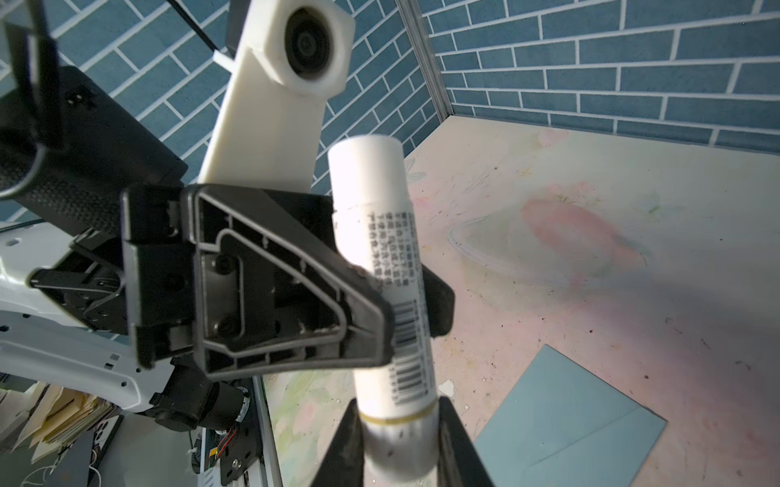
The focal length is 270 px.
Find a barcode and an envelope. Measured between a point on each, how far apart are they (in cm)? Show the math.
Barcode: pixel (410, 389), depth: about 7.9 cm
Envelope: pixel (567, 432), depth: about 26.9 cm
Gap in the image plane: about 20.6 cm
Depth gap = 26.9 - 7.9 = 19.0 cm
Straight-line distance = sqrt(gap in the image plane^2 + depth gap^2) = sqrt(20.6^2 + 19.0^2) = 28.0 cm
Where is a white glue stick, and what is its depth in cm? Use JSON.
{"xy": [375, 230], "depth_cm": 7.7}
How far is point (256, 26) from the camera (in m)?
0.097
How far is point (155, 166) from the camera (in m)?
0.147
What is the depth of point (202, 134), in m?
0.548
